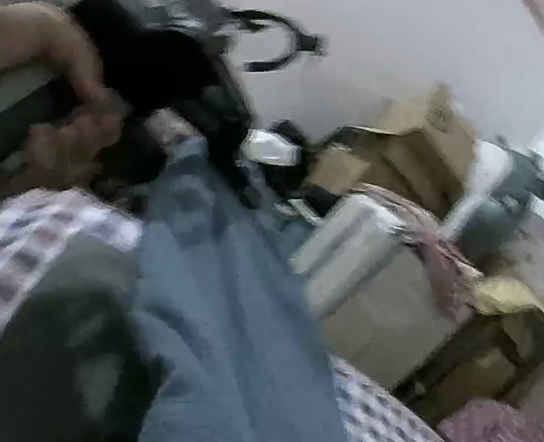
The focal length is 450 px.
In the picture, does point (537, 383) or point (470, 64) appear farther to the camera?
point (470, 64)

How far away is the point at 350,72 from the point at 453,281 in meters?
1.00

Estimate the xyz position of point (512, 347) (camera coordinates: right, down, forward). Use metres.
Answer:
(0.722, 0.327, 1.176)

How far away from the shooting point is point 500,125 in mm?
1968

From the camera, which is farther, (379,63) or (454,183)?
(379,63)

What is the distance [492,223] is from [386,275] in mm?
509

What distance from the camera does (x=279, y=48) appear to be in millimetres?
1589

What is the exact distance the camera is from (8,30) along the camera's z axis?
0.471 feet

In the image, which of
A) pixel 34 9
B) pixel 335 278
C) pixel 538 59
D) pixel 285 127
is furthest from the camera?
pixel 538 59

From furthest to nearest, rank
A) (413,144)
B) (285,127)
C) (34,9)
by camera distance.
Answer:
(285,127)
(413,144)
(34,9)

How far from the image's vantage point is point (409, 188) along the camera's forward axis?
1.42m

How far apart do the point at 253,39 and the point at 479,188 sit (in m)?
0.92

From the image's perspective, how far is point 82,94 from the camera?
17.6cm

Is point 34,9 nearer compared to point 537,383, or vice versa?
point 34,9

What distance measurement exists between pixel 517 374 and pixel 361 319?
1.995 ft

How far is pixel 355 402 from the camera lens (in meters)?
0.56

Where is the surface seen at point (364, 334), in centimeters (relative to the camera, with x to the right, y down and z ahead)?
(23.2, 27.4, 108.0)

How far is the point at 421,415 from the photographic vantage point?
1.20 meters

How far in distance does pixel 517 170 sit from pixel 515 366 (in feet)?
2.16

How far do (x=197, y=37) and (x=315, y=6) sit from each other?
64.93 inches

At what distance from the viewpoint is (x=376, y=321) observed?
3.520 ft

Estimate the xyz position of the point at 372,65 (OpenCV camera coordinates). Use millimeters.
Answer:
(400, -654, 1745)

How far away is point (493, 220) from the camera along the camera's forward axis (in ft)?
4.27
